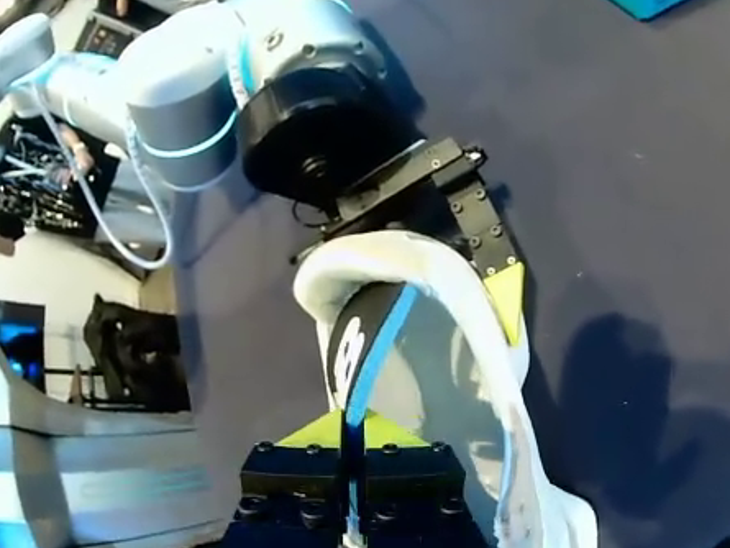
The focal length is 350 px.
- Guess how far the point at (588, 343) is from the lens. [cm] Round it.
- About 17 centimetres from the camera.
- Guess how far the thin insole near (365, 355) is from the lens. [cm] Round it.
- About 11 centimetres from the camera.
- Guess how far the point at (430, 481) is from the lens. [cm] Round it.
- About 7 centimetres from the camera.
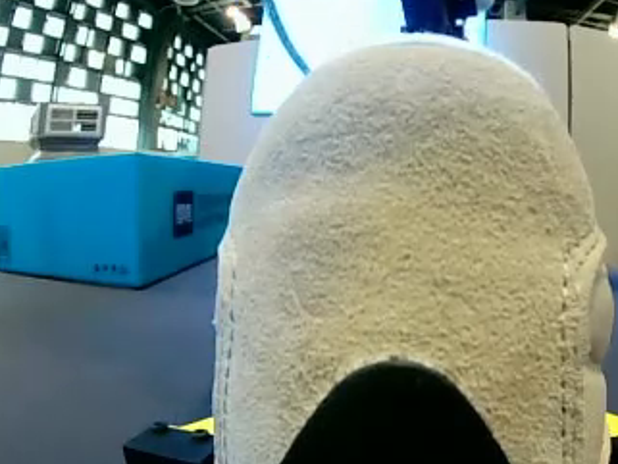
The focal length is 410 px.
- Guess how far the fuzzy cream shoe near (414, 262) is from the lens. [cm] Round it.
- About 5 centimetres from the camera.
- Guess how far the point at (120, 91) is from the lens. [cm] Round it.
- About 612 centimetres from the camera.
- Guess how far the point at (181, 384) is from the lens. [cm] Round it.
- About 21 centimetres from the camera.
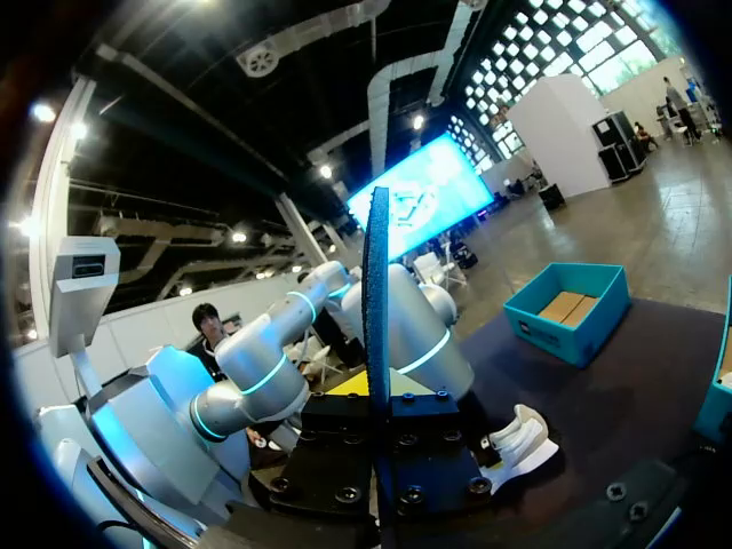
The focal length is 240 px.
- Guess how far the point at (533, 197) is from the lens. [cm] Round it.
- About 589 centimetres from the camera.
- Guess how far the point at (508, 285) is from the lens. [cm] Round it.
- About 296 centimetres from the camera.
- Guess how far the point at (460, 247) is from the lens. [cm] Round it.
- About 498 centimetres from the camera.
